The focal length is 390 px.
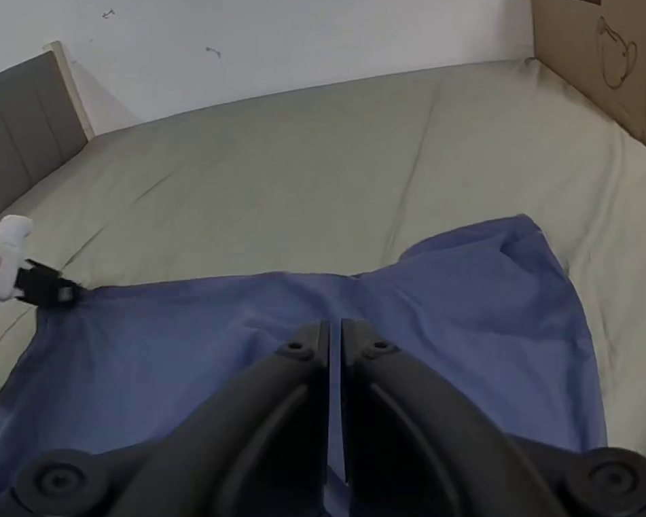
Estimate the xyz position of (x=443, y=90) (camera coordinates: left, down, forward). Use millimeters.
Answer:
(-271, -362, 766)

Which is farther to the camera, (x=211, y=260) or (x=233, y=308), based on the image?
(x=211, y=260)

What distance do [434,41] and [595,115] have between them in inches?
20.67

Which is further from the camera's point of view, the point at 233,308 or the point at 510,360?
the point at 233,308

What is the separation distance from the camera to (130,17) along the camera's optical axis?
92.8 centimetres

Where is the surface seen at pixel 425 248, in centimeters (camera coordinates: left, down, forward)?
(-10.6, -0.8, 39.4)

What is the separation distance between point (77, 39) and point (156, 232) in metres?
0.990

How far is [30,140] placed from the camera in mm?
929

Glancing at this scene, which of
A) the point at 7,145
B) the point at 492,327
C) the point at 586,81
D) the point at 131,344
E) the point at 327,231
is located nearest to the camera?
the point at 492,327

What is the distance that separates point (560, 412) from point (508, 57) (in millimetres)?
990

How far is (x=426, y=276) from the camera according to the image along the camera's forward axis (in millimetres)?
364

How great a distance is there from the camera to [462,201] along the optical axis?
453mm

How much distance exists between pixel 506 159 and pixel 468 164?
0.058 metres

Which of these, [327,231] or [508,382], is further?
[327,231]

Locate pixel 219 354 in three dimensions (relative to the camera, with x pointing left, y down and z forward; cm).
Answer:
(9.4, 9.1, 34.7)

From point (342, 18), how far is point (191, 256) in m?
0.777

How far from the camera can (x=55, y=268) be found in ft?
1.775

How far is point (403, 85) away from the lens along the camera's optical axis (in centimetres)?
84.4

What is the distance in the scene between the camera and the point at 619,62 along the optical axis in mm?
464

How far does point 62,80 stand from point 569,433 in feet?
4.971

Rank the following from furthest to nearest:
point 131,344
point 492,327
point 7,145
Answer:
1. point 7,145
2. point 131,344
3. point 492,327

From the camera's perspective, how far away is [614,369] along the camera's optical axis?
0.809ft

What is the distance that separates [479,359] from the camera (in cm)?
29.2
